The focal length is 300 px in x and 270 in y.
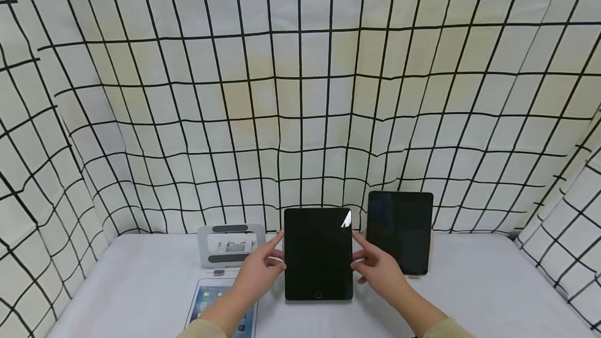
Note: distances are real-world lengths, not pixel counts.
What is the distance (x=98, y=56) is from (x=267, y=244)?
49.9cm

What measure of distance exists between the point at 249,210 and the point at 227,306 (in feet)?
1.015

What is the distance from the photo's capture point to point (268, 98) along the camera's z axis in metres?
0.583

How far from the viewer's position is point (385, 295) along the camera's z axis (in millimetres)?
514

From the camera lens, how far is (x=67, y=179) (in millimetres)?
530

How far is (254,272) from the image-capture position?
517mm

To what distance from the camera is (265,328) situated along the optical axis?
550 mm

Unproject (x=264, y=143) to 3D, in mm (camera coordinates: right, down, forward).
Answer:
(-79, -62, 646)

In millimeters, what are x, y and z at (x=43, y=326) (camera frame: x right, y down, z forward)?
(-451, 309, 496)

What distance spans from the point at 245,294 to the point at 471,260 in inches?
20.22

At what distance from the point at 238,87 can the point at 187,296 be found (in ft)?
1.566

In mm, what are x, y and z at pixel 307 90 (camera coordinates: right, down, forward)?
(12, -167, 572)

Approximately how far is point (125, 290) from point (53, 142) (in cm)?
35.3

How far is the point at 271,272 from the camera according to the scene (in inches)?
21.38

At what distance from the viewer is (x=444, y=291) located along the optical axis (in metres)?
0.627

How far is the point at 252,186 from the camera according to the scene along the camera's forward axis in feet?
2.326

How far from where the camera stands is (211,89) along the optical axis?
559 millimetres

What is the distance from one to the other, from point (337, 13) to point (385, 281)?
0.506 meters
